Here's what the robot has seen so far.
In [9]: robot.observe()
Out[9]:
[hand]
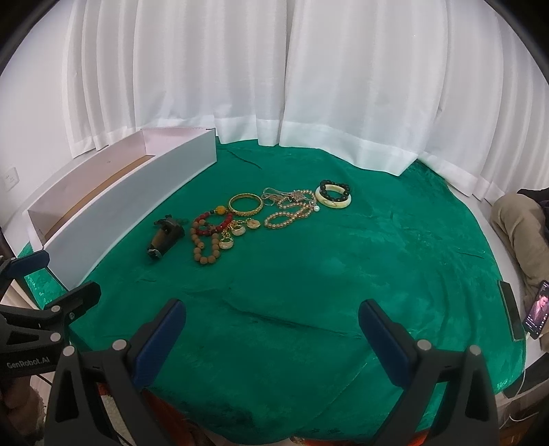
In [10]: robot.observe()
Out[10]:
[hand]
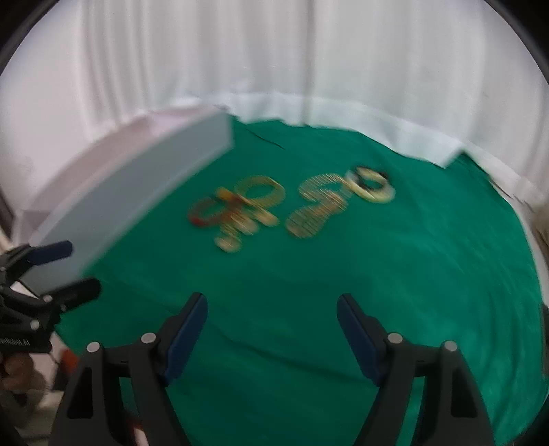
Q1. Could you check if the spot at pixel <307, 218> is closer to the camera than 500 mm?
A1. Yes.

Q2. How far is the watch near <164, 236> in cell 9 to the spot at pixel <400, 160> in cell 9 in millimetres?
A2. 641

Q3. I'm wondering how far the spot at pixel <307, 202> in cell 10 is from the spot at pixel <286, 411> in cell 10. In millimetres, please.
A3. 257

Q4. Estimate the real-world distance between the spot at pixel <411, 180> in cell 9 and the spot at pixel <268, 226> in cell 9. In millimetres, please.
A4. 507

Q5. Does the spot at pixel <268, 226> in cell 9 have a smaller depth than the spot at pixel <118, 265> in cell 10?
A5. No.

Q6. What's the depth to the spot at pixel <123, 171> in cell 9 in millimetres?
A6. 505

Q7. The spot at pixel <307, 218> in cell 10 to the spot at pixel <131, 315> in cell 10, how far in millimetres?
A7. 246

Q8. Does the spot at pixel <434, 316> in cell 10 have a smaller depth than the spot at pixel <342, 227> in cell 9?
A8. Yes.

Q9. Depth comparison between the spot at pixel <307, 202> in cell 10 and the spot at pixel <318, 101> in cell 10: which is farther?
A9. spot at pixel <318, 101> in cell 10

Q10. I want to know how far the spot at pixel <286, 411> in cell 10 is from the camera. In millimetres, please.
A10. 127

